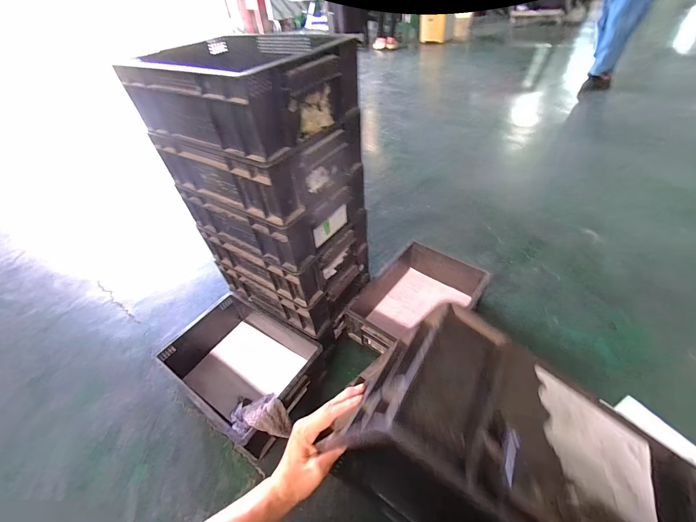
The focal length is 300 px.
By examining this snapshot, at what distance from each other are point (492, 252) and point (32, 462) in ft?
4.454

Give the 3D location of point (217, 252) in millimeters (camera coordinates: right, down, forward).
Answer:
(-332, -21, 773)

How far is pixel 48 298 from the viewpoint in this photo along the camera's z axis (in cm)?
112.0

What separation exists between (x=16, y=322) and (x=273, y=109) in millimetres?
1254

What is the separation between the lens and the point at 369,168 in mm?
1648

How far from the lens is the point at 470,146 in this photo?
1761mm

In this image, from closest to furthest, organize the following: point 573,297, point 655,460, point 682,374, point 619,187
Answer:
point 655,460 < point 682,374 < point 573,297 < point 619,187

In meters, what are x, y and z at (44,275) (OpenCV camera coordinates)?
(-1.215, 0.056, 1.214)

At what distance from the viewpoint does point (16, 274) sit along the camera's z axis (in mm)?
1197

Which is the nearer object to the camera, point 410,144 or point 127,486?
point 127,486

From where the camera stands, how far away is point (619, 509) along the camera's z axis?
0.601ft

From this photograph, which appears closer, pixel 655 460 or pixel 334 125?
pixel 655 460

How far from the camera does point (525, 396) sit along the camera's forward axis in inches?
8.16

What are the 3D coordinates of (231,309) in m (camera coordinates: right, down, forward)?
(-0.329, 0.137, 0.858)

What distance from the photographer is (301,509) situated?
568 millimetres

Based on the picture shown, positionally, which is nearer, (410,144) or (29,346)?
(29,346)

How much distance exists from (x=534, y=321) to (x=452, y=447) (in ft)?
2.640

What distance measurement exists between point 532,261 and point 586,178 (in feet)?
2.454

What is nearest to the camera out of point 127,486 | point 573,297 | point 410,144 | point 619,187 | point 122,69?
point 122,69

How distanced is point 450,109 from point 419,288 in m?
2.058

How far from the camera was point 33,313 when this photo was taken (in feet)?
3.439

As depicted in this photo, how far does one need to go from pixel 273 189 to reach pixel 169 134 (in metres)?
0.241

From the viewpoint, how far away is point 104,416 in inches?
29.31
